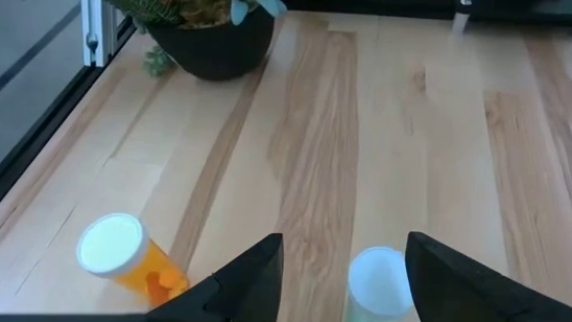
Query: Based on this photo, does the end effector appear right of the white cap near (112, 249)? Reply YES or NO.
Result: YES
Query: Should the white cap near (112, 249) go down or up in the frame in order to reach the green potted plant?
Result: Up
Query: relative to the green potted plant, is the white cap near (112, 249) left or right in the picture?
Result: Left
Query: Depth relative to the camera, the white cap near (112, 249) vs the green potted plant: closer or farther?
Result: Closer
